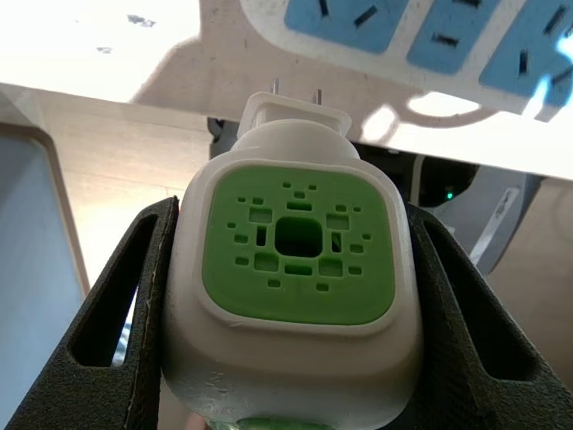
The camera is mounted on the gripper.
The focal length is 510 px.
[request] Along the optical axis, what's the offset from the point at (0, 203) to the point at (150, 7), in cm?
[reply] -85.6 cm.
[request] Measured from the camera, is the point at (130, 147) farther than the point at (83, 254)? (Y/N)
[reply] N.
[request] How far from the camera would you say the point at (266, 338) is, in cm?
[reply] 9.1 cm.
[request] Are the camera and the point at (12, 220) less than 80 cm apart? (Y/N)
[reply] N.
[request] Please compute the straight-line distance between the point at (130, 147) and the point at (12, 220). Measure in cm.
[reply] 33.1 cm.
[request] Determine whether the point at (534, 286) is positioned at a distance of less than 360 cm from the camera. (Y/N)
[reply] Y.
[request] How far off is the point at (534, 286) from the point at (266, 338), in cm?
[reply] 160.8 cm.
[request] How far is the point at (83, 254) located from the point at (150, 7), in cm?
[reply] 143.7 cm.
